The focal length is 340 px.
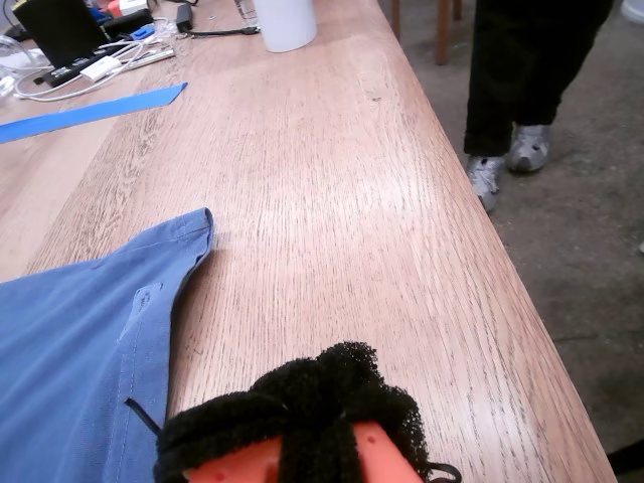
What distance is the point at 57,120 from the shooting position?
42.5 centimetres

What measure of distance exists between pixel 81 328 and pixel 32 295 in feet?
0.20

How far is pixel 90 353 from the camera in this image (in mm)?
181

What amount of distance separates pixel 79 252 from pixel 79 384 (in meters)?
0.11

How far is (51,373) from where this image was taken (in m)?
0.17

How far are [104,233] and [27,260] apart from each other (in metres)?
0.06

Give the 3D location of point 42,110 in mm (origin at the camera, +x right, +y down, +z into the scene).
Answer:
(-338, -175, 461)

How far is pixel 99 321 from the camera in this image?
191 mm

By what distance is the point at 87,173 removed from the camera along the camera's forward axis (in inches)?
12.76

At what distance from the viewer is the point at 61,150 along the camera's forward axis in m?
0.37

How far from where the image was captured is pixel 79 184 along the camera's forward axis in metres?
0.31

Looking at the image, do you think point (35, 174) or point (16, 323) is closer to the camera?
point (16, 323)

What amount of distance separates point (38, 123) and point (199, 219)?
0.36 metres

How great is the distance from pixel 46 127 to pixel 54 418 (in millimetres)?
389

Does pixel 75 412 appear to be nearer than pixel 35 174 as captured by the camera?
Yes

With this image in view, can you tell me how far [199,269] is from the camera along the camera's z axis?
0.688ft

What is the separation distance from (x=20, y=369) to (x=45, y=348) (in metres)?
0.01

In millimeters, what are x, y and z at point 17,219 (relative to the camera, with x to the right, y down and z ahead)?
(-234, -17, 290)

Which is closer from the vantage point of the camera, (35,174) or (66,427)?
(66,427)

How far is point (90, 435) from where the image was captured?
0.485ft

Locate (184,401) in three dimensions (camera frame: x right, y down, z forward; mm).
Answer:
(-49, 73, 155)
